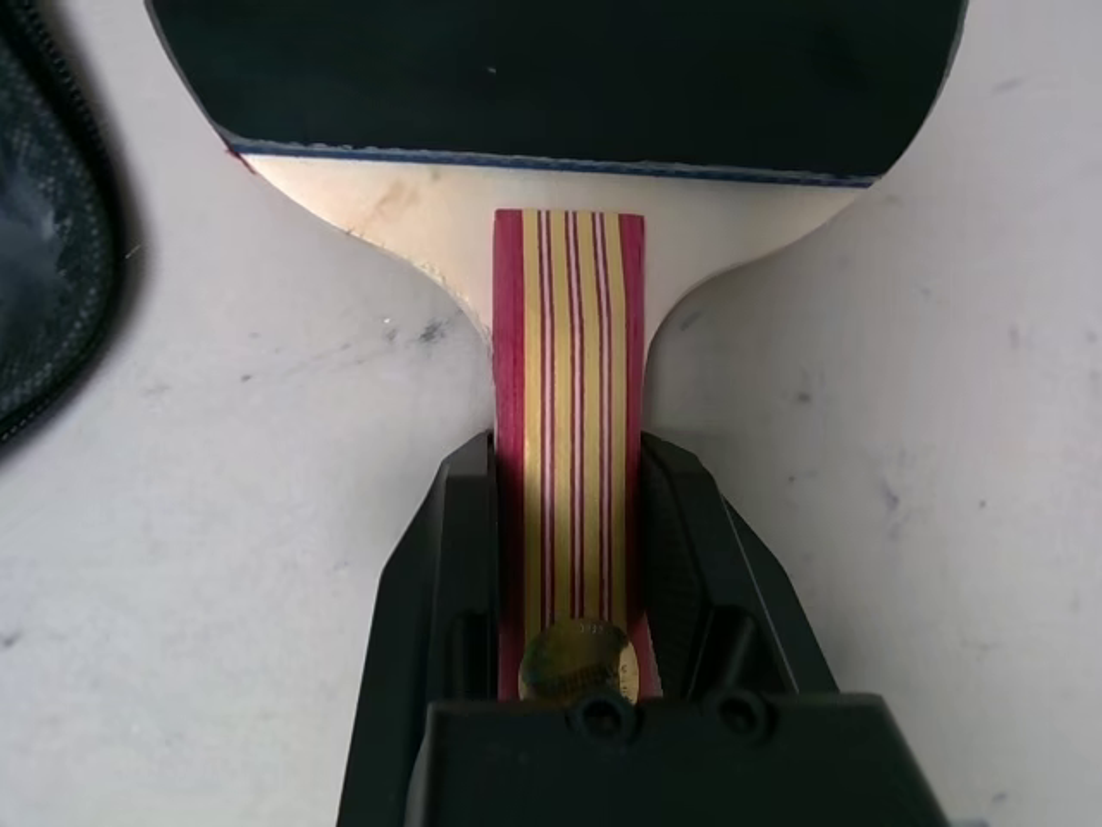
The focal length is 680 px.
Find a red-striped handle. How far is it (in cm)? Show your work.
Pixel: (569, 485)
Opposite edges: (567, 211), (573, 618)
Size in the image = sqrt((573 - 567)**2 + (618 - 211)**2) = 407 px
Actual size ~ 7.0 cm
Distance from the camera = focal length * actual size / size in the image = 680 * 7.0 / 407 = 11.7 cm
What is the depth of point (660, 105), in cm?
12.7
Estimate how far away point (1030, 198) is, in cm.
15.8
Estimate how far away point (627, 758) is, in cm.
6.0
